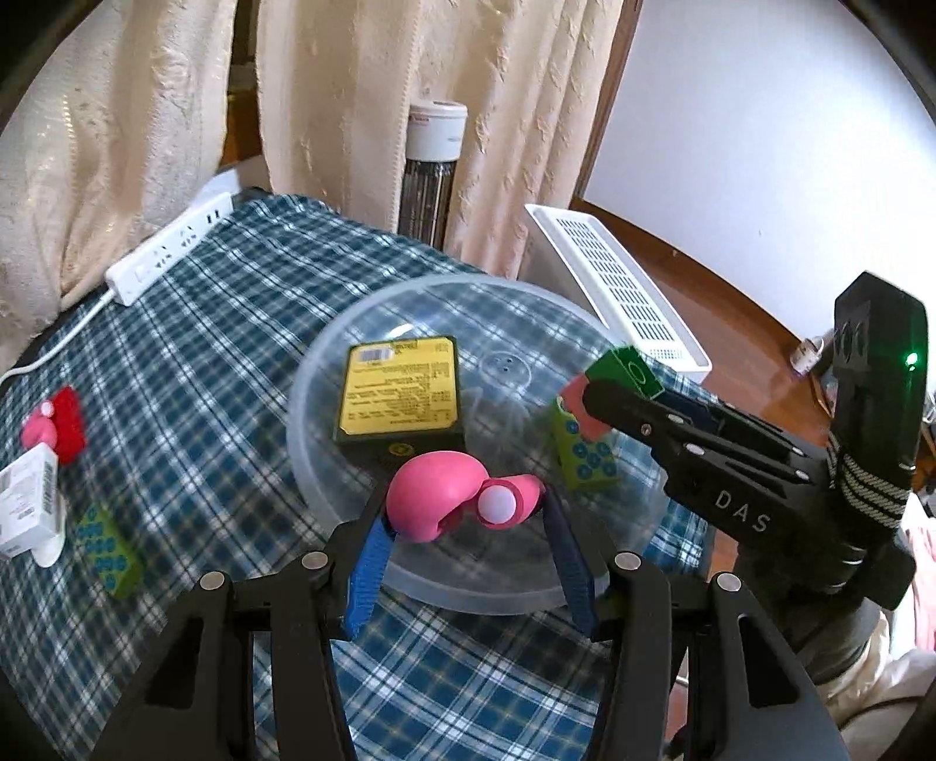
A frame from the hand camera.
Mirror the photo across its vertical centre line. From the white power strip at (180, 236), which way is the dotted block at (586, 463) now, right or left?
Left.

If a pointer moved straight across the picture from right to left, would it pass the white power strip before the dotted block at (586, 463)?
No.

